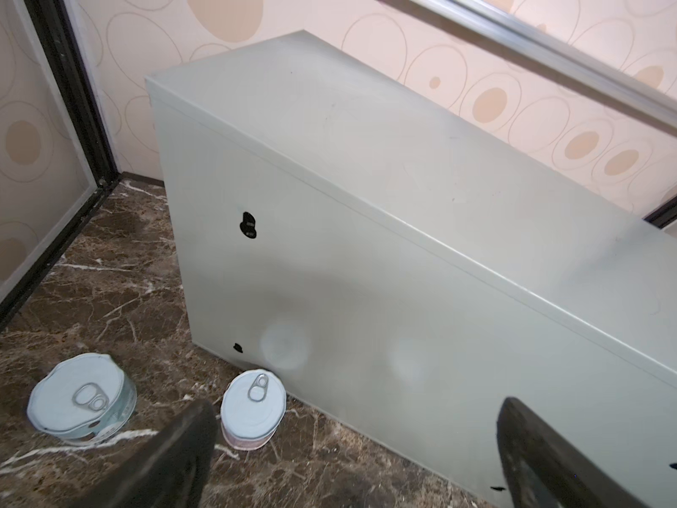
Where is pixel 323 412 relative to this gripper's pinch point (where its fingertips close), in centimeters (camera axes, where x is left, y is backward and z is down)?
(2.5, -32.1, 16.3)

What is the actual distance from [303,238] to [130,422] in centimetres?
33.7

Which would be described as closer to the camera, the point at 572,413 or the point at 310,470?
the point at 572,413

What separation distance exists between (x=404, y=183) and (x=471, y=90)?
407mm

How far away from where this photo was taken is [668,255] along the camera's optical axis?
25.7 cm

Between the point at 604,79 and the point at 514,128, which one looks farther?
the point at 514,128

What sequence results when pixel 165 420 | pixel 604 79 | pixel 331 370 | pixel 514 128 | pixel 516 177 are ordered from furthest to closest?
pixel 514 128 > pixel 604 79 > pixel 165 420 > pixel 331 370 > pixel 516 177

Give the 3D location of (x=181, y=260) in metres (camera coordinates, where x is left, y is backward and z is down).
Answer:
(0.154, -0.290, 0.006)

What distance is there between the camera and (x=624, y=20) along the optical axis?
392 millimetres

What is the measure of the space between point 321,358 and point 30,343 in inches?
14.62

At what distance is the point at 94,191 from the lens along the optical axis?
58.6 cm

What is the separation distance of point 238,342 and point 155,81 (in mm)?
278

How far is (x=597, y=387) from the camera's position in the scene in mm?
188

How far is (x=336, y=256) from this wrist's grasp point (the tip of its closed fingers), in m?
0.121

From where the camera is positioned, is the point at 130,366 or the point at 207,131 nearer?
the point at 207,131

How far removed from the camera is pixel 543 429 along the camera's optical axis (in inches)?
2.94

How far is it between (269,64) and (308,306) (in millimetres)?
190

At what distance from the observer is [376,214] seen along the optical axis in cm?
16.9

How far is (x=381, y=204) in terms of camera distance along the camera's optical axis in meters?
0.169

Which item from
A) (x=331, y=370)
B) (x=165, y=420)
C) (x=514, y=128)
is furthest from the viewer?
(x=514, y=128)

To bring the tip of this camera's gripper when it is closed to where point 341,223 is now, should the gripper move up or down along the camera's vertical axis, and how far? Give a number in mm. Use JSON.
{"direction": "up", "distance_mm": 69}

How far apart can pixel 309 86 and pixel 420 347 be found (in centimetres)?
22.0

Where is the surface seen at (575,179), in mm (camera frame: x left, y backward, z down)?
(-522, -594, -154)

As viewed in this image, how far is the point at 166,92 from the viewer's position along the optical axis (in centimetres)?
17.3

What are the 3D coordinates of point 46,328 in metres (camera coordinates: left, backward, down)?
(0.376, -0.391, 0.090)

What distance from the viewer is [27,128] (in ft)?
1.419

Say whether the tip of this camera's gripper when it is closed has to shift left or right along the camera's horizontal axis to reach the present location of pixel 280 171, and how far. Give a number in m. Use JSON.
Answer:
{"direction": "left", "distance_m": 0.040}
